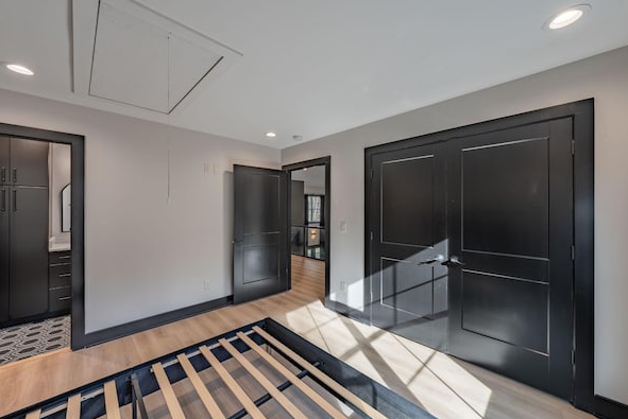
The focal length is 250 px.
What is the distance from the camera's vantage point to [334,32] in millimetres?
1484

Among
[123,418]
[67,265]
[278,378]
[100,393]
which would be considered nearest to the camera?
[100,393]

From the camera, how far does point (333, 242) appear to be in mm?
3341

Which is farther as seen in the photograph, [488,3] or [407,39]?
[407,39]

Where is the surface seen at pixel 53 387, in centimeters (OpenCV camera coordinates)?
(-198, 136, 184)

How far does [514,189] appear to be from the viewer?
6.53 feet

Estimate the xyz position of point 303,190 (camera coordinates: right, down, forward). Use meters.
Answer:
(-0.35, -0.62, 8.15)

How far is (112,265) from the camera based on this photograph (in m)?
2.57

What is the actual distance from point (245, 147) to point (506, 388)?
12.6 ft

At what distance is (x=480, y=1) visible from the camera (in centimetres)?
128

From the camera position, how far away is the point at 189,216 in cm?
318

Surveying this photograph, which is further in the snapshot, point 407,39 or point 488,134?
point 488,134

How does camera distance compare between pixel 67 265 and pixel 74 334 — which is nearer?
pixel 74 334

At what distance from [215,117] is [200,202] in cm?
113

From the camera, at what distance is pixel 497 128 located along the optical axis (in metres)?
2.07

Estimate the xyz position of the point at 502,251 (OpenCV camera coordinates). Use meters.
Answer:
(1.54, 0.35, 2.04)

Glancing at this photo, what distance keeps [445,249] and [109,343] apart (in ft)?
11.3

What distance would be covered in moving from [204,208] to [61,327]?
2.08 meters

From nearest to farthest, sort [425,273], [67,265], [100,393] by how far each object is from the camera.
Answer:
[100,393]
[425,273]
[67,265]

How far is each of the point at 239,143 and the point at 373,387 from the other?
11.0ft

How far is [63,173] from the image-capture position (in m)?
3.36

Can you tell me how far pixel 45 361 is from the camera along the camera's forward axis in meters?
2.15

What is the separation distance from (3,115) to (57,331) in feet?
7.46
